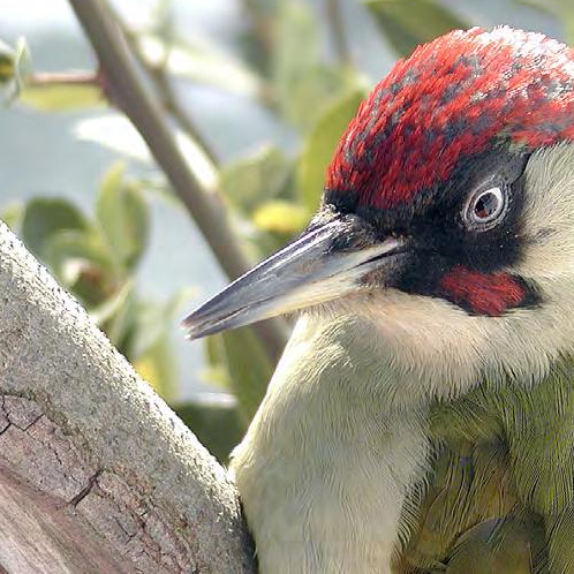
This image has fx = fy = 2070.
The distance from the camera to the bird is 36 cm.
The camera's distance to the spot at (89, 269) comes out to 39 cm.
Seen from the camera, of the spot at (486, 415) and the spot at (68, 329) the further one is the spot at (486, 415).
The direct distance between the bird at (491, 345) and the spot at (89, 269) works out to 8 cm.
